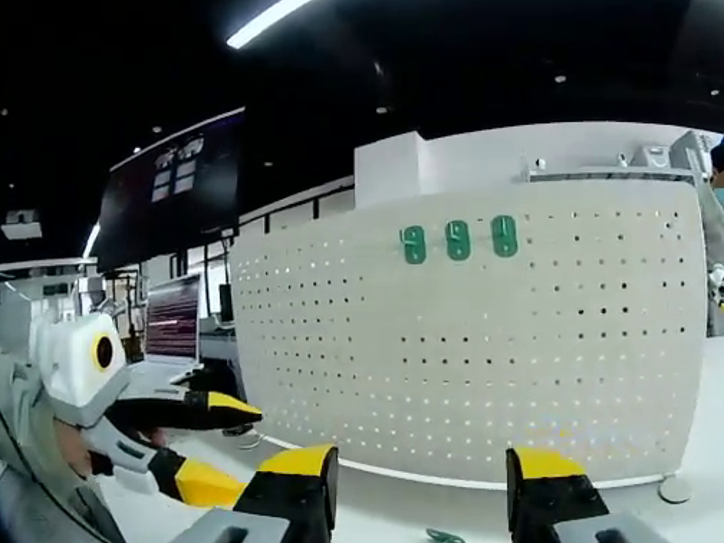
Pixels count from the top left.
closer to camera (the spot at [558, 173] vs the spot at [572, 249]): The spot at [572, 249]
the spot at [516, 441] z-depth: 277mm
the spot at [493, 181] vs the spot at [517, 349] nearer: The spot at [517, 349]
